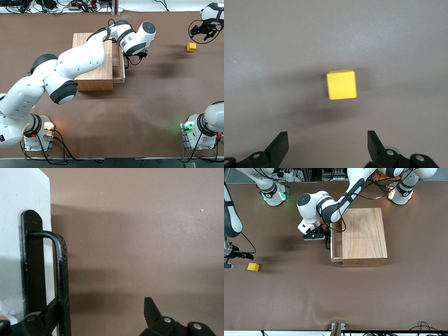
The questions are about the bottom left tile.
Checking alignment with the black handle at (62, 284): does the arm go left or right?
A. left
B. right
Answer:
A. left
